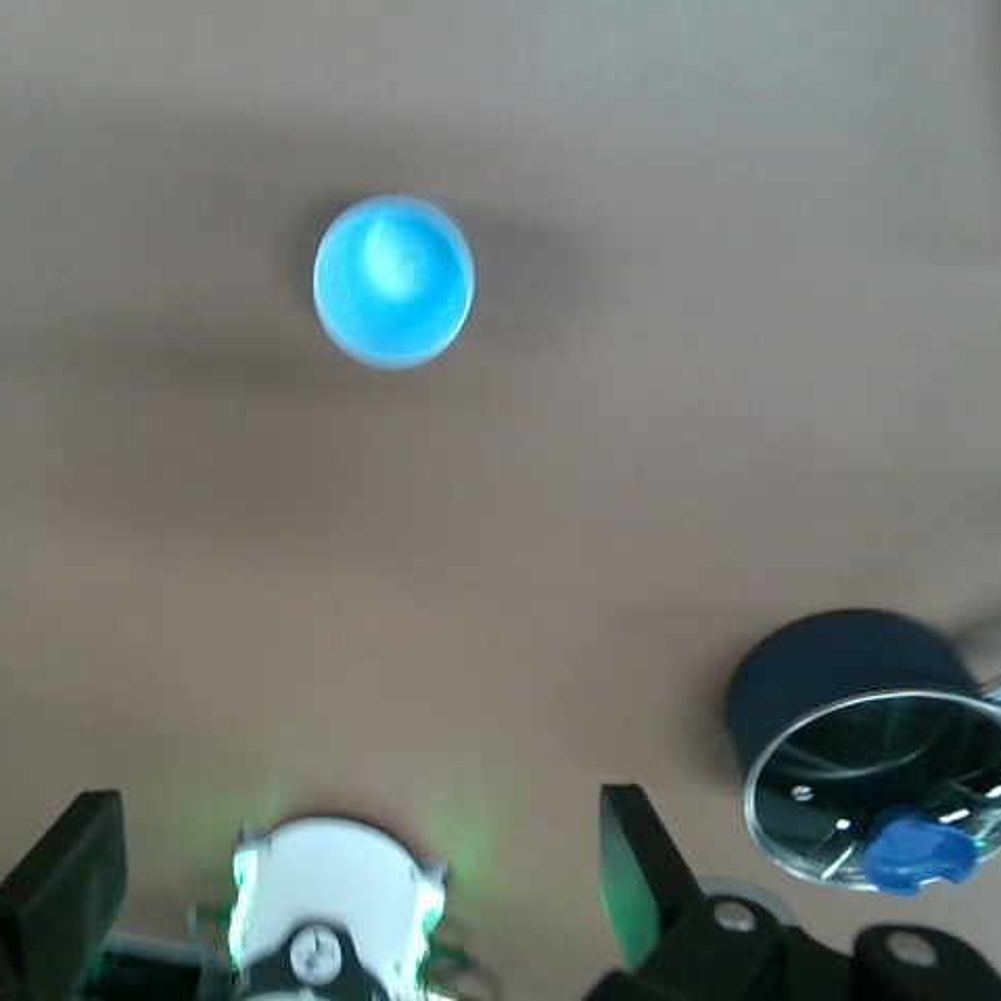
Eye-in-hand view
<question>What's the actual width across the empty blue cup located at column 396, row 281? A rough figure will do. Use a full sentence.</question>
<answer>Side to side, the width of the empty blue cup located at column 396, row 281 is about 8 centimeters.</answer>
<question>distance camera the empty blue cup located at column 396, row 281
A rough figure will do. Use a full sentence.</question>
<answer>Relative to the camera, the empty blue cup located at column 396, row 281 sits at a depth of 45 centimeters.</answer>
